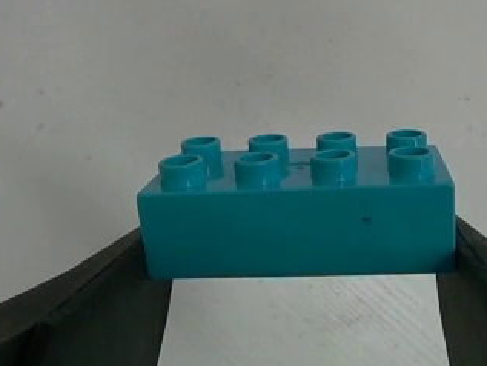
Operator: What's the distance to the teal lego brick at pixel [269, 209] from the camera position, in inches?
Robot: ~4.8 inches
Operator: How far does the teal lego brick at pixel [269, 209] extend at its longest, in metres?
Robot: ~0.063 metres
